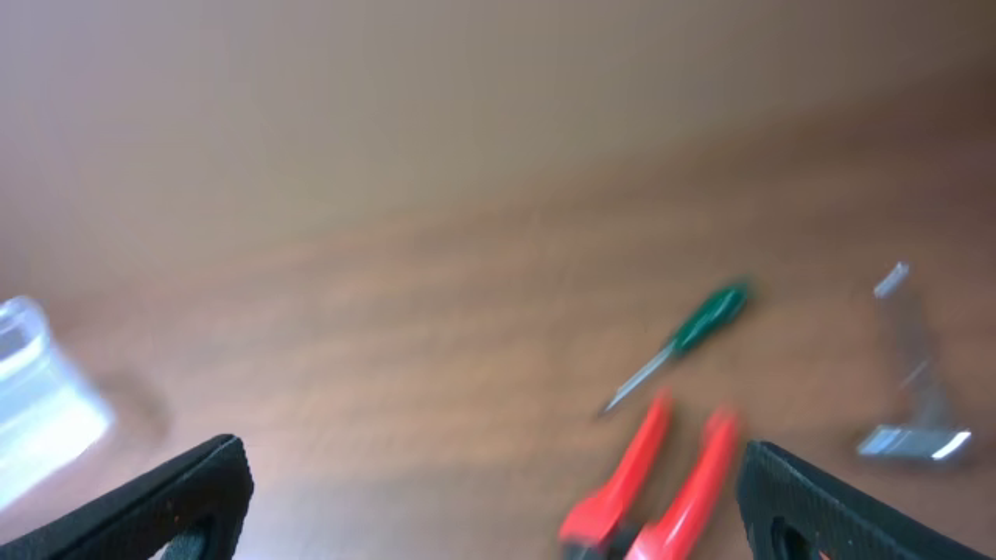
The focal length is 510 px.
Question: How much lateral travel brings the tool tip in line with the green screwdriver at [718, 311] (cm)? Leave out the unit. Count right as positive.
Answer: 14.0

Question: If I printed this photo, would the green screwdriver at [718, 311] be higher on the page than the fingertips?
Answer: yes

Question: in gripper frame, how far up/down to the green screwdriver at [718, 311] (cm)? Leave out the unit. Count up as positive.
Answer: -8.0

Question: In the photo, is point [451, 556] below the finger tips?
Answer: yes

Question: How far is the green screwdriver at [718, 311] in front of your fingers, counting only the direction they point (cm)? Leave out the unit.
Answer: 20.9

